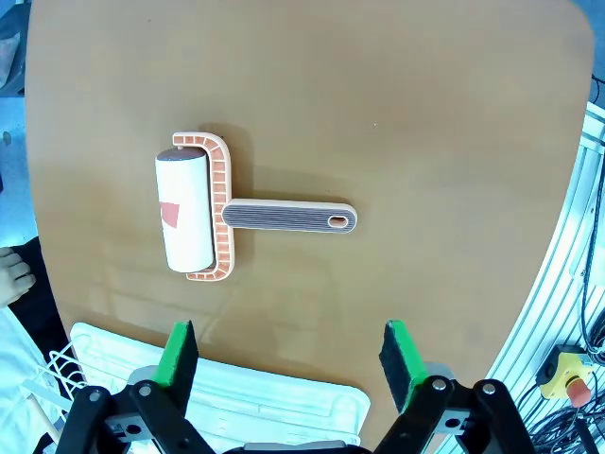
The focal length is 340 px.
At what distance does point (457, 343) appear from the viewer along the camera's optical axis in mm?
334

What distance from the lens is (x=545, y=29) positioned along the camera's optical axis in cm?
19.4

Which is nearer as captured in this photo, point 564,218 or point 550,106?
point 550,106

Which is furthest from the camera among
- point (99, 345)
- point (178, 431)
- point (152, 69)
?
point (99, 345)

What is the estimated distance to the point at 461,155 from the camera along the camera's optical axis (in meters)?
0.26

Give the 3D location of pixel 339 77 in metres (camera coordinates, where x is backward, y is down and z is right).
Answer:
(-0.247, -0.121, 0.029)

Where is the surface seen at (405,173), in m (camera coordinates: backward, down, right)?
(-0.271, -0.049, 0.084)

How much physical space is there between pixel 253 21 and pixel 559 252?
1.376ft

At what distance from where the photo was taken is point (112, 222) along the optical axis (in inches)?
13.34

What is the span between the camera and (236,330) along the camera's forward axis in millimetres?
372

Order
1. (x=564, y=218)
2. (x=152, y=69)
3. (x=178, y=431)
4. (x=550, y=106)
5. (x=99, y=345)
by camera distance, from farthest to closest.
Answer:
1. (x=99, y=345)
2. (x=564, y=218)
3. (x=152, y=69)
4. (x=550, y=106)
5. (x=178, y=431)

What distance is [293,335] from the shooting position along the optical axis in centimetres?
36.2

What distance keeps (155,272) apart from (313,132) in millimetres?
230

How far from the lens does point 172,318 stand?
1.258 ft

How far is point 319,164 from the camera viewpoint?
0.28 m

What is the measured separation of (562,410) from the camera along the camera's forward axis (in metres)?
0.48

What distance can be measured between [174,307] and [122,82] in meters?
0.25

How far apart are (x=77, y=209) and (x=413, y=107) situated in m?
0.37

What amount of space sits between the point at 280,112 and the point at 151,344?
0.34m

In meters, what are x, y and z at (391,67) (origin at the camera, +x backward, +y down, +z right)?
(-0.238, -0.127, 0.068)

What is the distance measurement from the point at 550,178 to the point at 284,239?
0.827 feet
